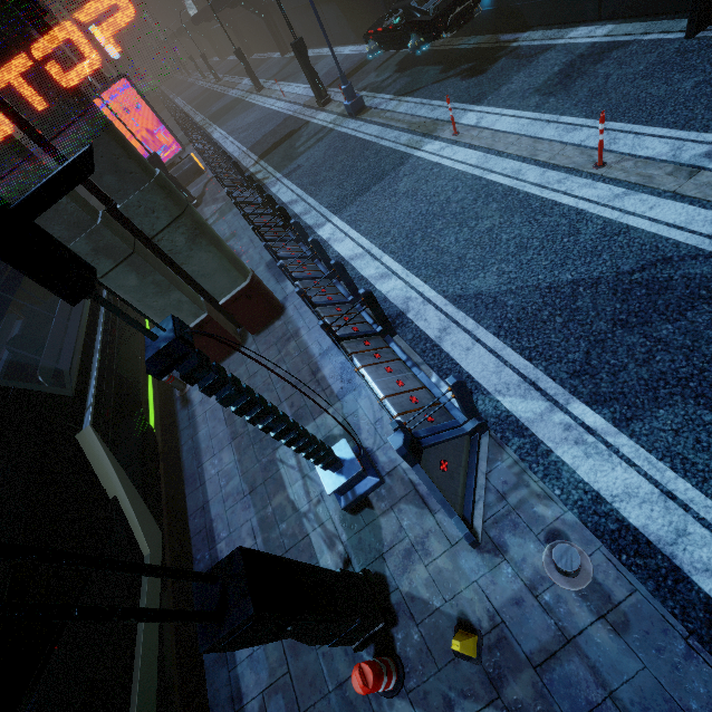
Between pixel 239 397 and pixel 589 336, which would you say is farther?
pixel 589 336

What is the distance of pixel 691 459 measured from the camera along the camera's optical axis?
377 cm

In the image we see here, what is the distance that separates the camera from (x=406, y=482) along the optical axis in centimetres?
498

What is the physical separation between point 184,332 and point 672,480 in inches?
196

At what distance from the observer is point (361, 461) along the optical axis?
510 cm

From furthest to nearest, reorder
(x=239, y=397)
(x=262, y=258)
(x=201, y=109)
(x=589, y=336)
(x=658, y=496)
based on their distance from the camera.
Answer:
(x=201, y=109) → (x=262, y=258) → (x=589, y=336) → (x=658, y=496) → (x=239, y=397)

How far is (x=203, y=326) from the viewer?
778 cm

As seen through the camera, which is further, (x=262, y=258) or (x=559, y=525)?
(x=262, y=258)

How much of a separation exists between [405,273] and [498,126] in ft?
16.7

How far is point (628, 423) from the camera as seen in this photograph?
165 inches

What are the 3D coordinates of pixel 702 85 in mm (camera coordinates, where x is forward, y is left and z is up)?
(6676, -6479, 5057)

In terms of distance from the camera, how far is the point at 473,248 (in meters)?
6.96

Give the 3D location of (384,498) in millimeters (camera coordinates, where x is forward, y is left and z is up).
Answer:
(4991, -399, -1991)

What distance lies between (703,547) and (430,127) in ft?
36.7

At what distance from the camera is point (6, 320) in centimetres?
946

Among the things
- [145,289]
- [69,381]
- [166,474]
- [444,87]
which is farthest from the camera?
[444,87]

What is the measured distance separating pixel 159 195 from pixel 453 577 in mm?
7210

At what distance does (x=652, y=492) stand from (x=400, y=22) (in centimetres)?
1654

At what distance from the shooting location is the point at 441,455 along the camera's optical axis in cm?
440

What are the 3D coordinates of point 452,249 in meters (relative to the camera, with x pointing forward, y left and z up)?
(7.21, -1.95, 2.15)

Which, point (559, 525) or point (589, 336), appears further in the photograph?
point (589, 336)

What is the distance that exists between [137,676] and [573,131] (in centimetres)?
1185

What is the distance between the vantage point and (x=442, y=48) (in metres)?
13.8
